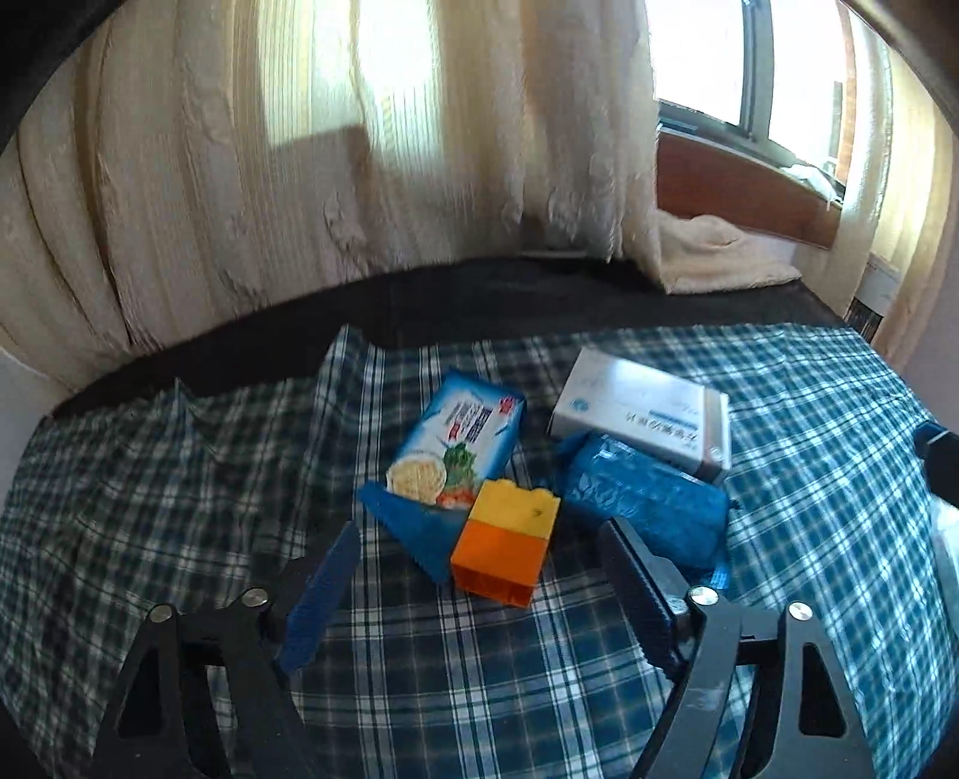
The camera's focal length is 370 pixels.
Q1. Hit the blue pouch from its left side, as seen in the image: would it move toward the picture's middle?
A1. no

Q2. Hauling the noodle packet at [459, 444] over to the blue pouch, which side of the noodle packet at [459, 444] is the leading side, right or left?
A2. right

